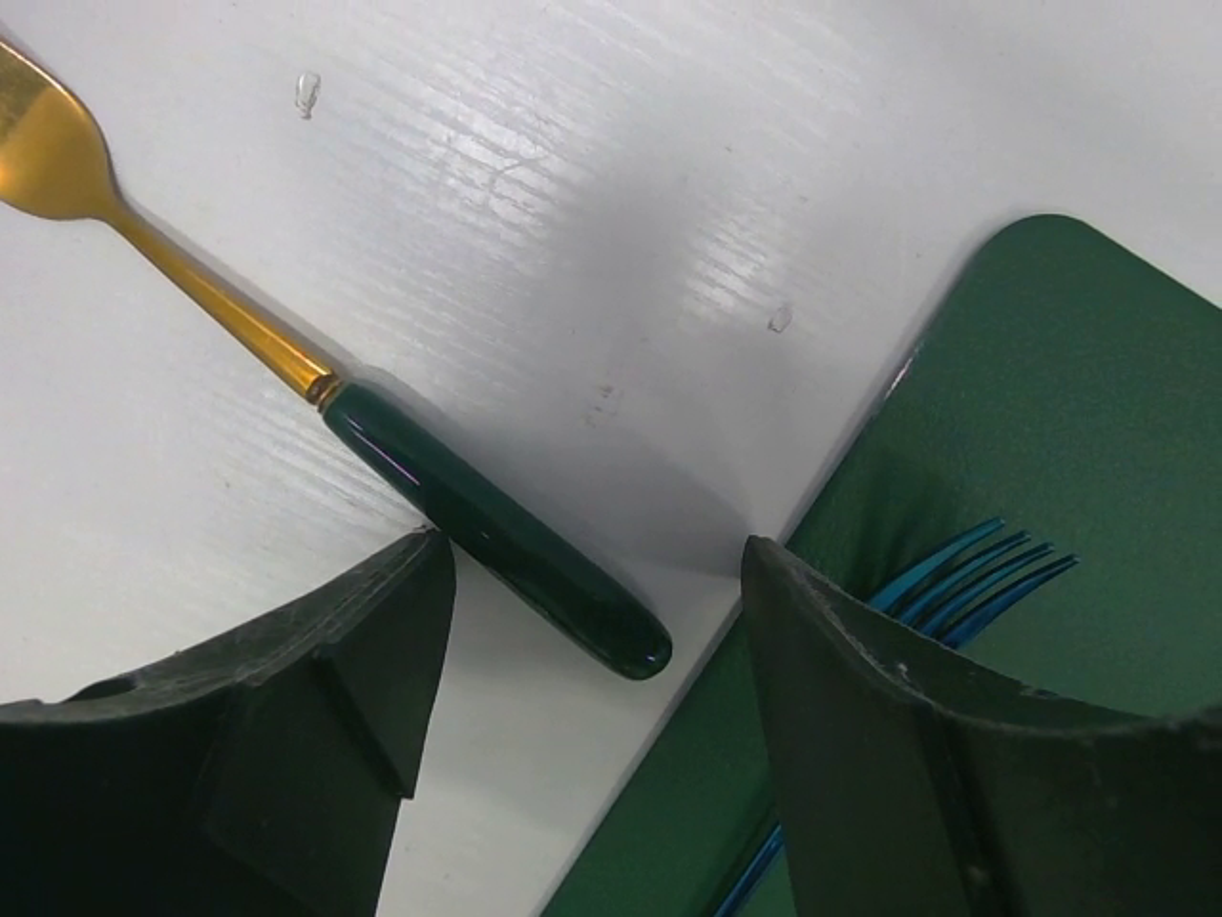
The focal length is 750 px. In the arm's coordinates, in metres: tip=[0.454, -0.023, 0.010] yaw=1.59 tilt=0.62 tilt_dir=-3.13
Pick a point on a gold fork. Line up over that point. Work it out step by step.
Gold fork: at (499, 537)
Going straight down, the gripper lands at: (596, 547)
Offset right in the image ≈ -0.018 m
Offset up in the image ≈ 0.005 m
Image right, in the arm's axes = (cos(yaw), sin(yaw)) = (cos(1.59), sin(1.59)) = (-0.019, 1.000)
Image up, in the arm's axes = (-sin(yaw), cos(yaw)) = (-1.000, -0.019)
Move = offset right × image right + offset up × image up = -0.018 × (-0.019, 1.000) + 0.005 × (-1.000, -0.019) = (-0.005, -0.018) m
Target = tip + move = (0.454, -0.023) + (-0.005, -0.018) = (0.449, -0.041) m
Length of the move = √((-0.005)² + (-0.018)²) = 0.019 m
Lined up before the move (within 0.02 m)? 0.019 < 0.02, so yes
